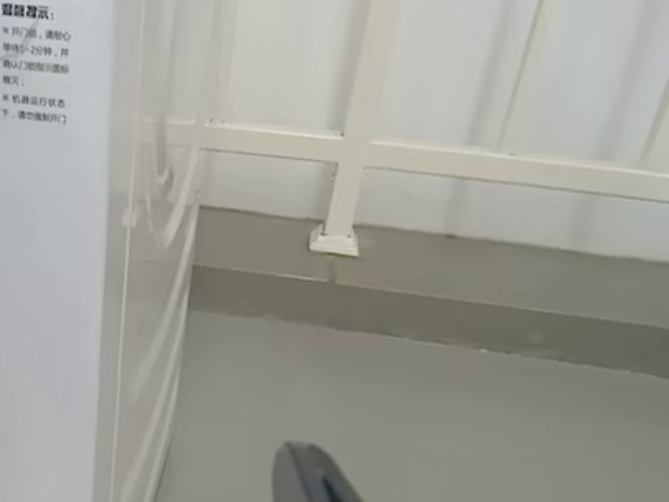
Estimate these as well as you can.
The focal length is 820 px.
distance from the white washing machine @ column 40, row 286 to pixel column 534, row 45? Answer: Around 97 centimetres.
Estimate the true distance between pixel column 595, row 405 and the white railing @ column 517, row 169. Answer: My estimate is 32 centimetres.
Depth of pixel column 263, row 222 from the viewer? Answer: Roughly 126 centimetres from the viewpoint.
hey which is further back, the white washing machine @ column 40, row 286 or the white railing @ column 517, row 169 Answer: It's the white railing.
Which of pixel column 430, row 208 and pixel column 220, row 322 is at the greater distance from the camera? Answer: I think pixel column 430, row 208.
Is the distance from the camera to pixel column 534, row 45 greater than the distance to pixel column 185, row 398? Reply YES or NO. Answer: YES
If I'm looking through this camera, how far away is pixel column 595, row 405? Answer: 111 centimetres, roughly.
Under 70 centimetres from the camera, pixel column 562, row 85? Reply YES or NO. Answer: NO
